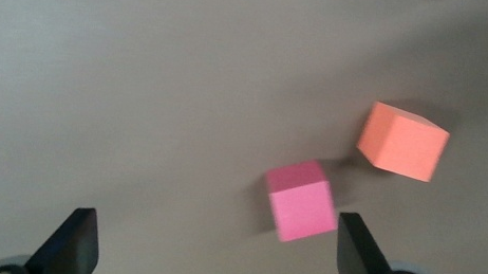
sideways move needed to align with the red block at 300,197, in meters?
0.069 m right

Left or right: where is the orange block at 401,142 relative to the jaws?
Right

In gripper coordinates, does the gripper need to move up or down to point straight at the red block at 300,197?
Down

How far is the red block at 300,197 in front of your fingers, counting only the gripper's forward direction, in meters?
0.260 m

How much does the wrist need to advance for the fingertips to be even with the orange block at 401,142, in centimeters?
25.7 cm

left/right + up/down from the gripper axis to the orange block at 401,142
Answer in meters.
0.173 m right, 0.027 m down

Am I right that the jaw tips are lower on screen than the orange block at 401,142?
Yes

